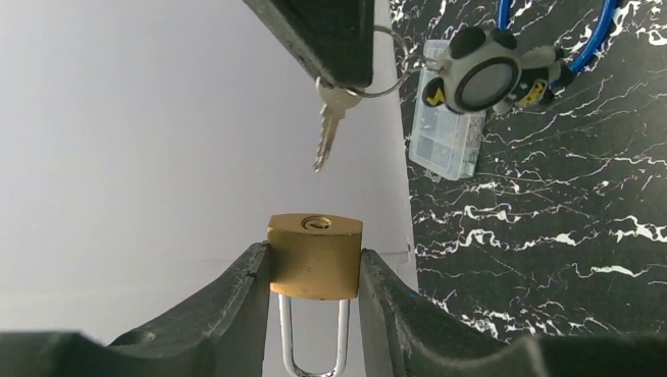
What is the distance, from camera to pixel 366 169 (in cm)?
88.1

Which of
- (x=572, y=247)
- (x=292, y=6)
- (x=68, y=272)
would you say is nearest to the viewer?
(x=292, y=6)

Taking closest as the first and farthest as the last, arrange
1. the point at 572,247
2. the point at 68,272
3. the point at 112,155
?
the point at 572,247
the point at 68,272
the point at 112,155

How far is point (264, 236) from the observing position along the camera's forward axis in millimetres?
790

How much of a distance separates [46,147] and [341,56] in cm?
72.3

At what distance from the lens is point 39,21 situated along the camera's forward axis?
2.332ft

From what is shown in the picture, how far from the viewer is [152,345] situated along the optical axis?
6.6cm

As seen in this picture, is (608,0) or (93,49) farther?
(93,49)

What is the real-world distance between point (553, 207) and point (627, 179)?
0.328 ft

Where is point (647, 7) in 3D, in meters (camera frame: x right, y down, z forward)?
(0.304, -0.175, 0.438)

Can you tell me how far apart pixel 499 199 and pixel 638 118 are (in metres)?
0.219

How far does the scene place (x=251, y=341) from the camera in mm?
106

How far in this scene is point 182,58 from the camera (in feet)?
2.574

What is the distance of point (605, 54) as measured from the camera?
1.573 feet

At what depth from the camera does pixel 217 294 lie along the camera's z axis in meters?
0.098

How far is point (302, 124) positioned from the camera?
0.847 metres

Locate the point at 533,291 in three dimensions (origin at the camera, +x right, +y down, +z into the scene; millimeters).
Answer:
(263, 136, 580)

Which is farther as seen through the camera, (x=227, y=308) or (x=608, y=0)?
(x=608, y=0)

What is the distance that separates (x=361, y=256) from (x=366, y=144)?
0.764 m

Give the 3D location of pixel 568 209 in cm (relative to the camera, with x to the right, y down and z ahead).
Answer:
(27.9, 2.5, 52.8)

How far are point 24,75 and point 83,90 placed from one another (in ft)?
0.284

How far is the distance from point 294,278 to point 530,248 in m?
0.525

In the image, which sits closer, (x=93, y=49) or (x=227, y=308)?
(x=227, y=308)
